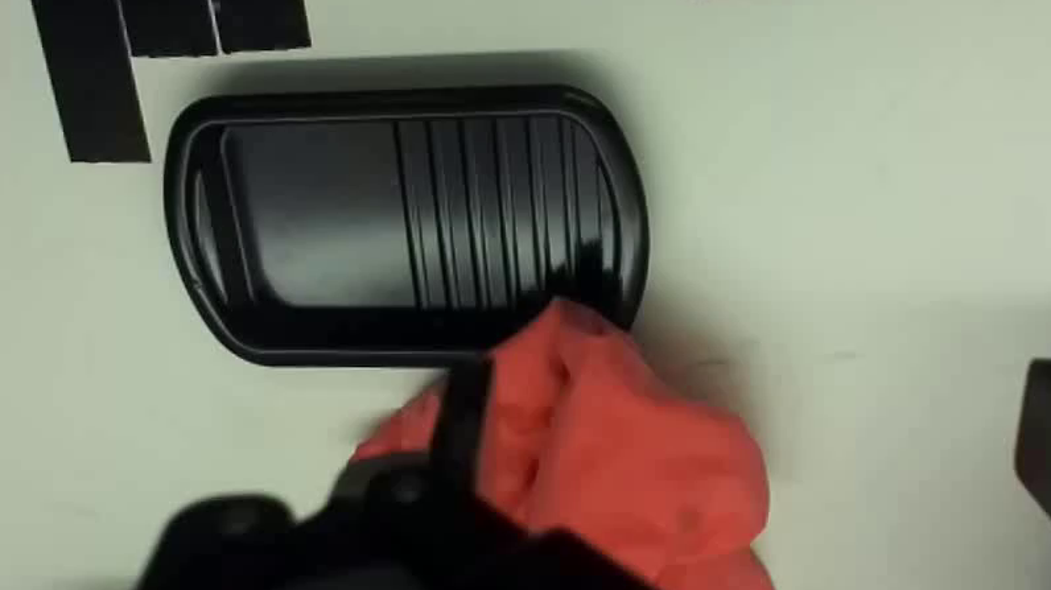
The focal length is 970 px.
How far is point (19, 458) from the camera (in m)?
0.640
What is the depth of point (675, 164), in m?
0.497
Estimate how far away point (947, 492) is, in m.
0.546
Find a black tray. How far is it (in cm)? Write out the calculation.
Location: (392, 214)
Edge pixels: (169, 236), (645, 220)
Span in the image = √((645 − 169)² + (236 − 220)²) = 476 px
Real span ≈ 25.7 cm
Distance from the camera = focal length × real span ÷ span in the image = 970 × 25.7 ÷ 476 = 52.4 cm
